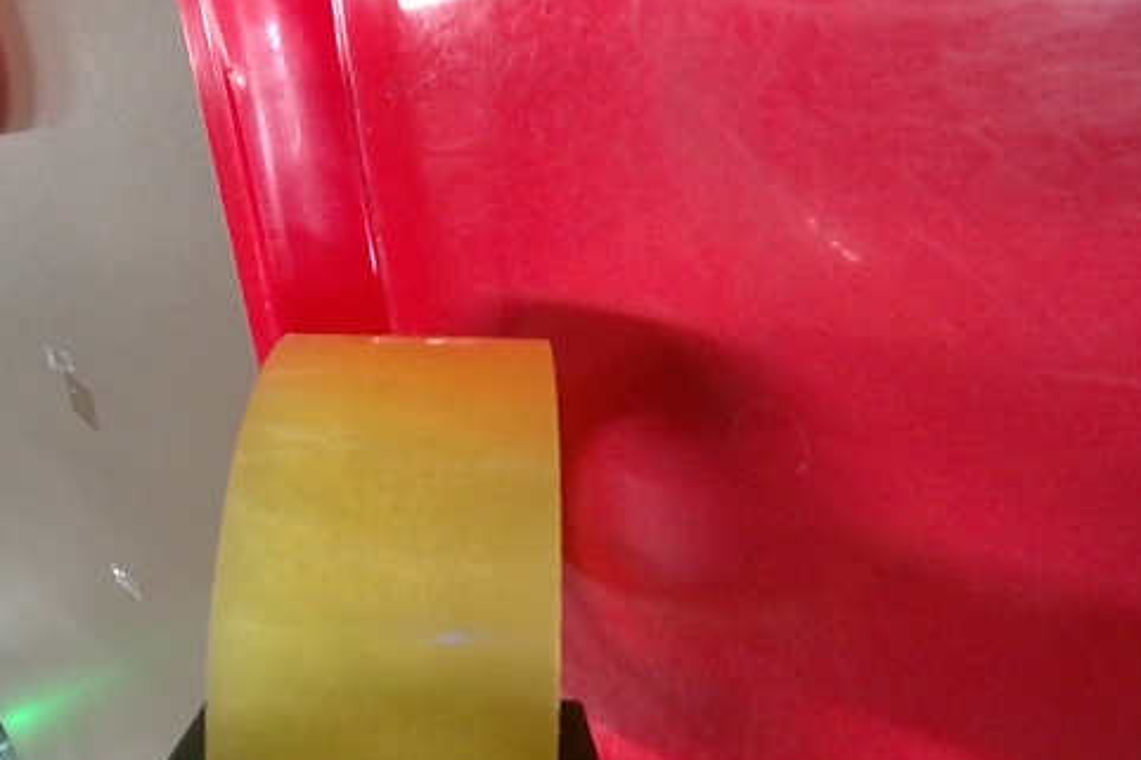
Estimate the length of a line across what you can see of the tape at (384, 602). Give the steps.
Physical size ≈ 5.0 cm
Edges: (209, 639), (559, 639)
Size in pixels = 559 - 209 = 350 px
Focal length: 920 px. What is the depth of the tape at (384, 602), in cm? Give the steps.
Depth = focal length · physical size / size in pixels = 920 · 5.0 / 350 = 13.1 cm
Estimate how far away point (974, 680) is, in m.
0.160
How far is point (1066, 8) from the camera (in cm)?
11.7
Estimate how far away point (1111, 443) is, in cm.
13.2
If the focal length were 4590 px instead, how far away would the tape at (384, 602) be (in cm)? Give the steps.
Depth = focal length · physical size / size in pixels = 4590 · 5.0 / 350 = 65.6 cm
